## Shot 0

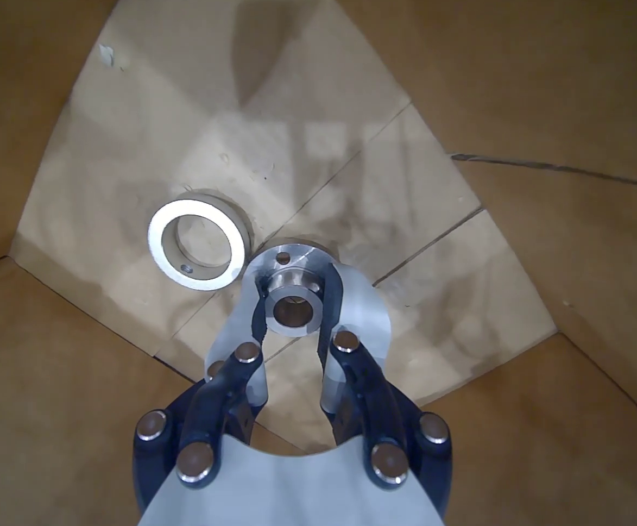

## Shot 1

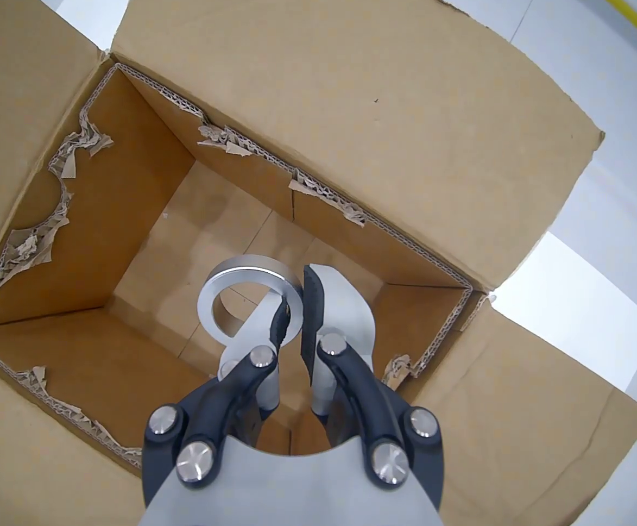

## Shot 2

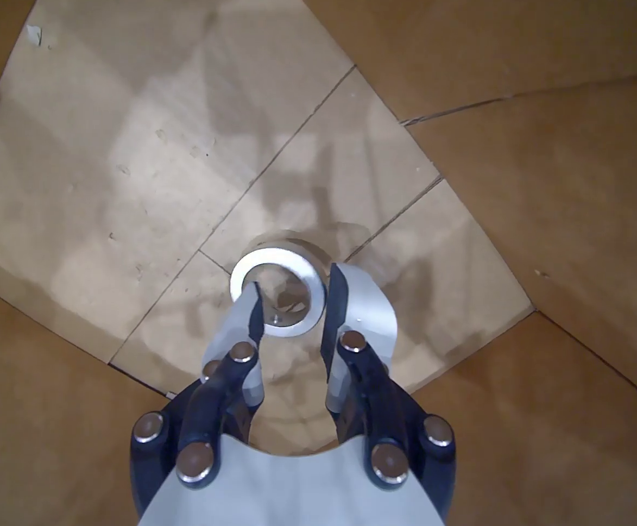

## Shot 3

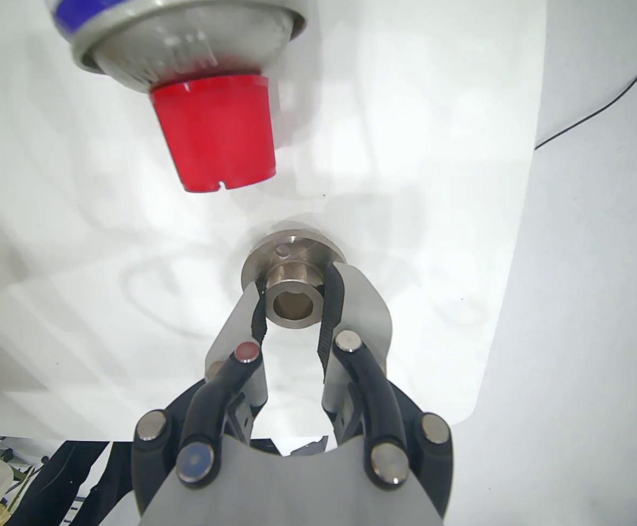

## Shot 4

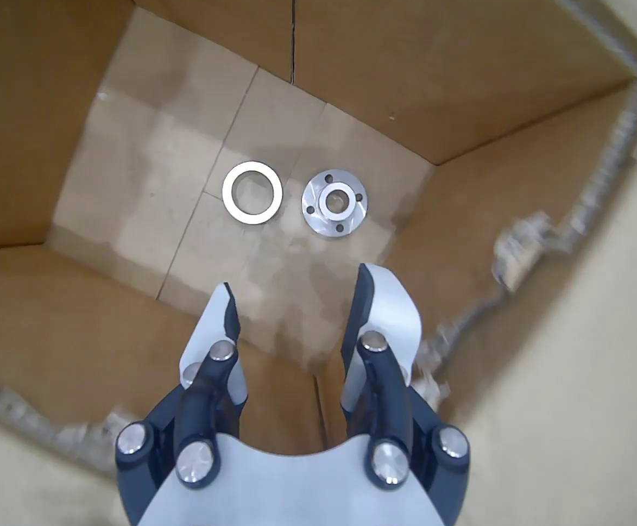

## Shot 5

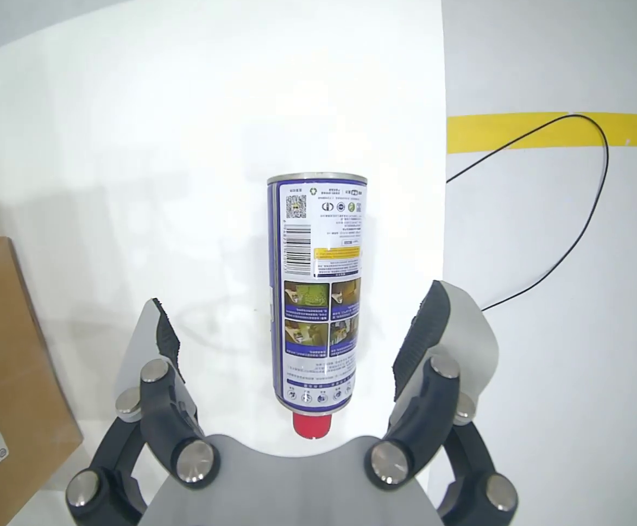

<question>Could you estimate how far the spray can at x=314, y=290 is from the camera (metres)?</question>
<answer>0.158</answer>
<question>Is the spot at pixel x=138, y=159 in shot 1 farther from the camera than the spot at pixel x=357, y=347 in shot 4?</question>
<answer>Yes</answer>
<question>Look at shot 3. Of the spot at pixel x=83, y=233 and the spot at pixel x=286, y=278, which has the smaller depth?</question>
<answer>spot at pixel x=286, y=278</answer>
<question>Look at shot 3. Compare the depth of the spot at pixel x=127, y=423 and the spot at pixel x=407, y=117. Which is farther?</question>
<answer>spot at pixel x=127, y=423</answer>
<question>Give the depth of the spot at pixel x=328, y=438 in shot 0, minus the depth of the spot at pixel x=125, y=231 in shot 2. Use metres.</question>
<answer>0.095</answer>
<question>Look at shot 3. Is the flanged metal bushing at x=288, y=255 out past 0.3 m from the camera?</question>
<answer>No</answer>
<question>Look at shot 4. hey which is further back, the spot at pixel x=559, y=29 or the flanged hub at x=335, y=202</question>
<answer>flanged hub at x=335, y=202</answer>
